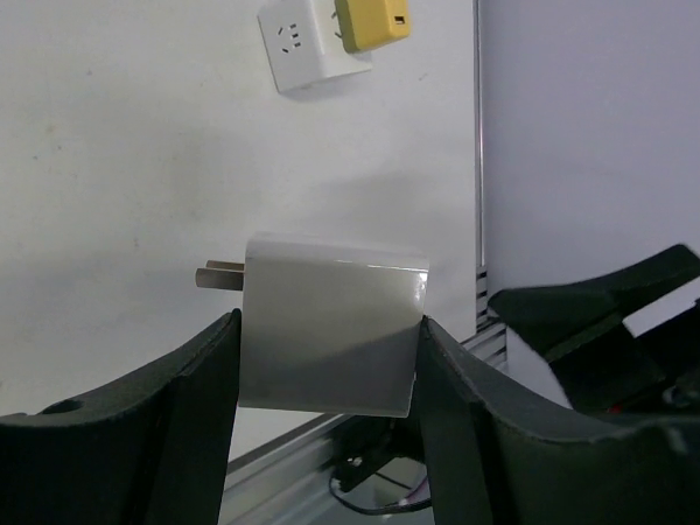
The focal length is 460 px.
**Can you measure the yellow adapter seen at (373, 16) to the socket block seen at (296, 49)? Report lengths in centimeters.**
6.2 cm

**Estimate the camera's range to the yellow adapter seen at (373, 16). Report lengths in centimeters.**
31.6 cm

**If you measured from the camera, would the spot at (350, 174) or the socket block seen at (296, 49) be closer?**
the socket block seen at (296, 49)

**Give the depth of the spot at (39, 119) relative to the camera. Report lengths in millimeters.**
254 mm

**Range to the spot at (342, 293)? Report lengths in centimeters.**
13.7 cm

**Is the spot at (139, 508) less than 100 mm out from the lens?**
yes

